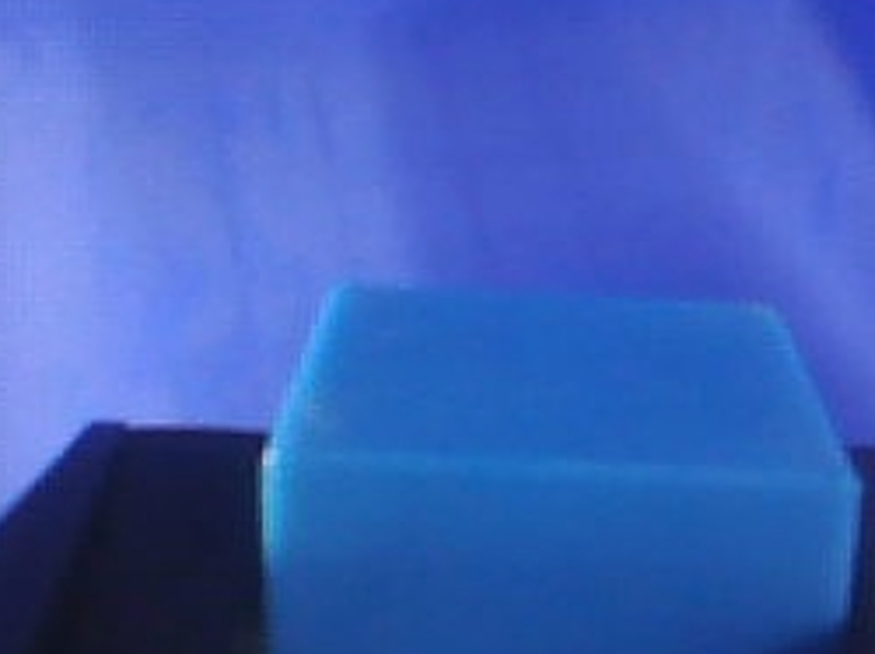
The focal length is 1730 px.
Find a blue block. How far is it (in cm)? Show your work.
Position in the image: (565, 515)
Edge pixels: (269, 625), (832, 645)
Span in pixels = sqrt((832 - 269)^2 + (645 - 625)^2) = 563 px
Physical span ≈ 3.1 cm
Depth = focal length * physical span / span in pixels = 1730 * 3.1 / 563 = 9.5 cm
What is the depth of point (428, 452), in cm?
9.4
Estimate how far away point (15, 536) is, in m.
0.10
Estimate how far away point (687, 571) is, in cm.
9.4
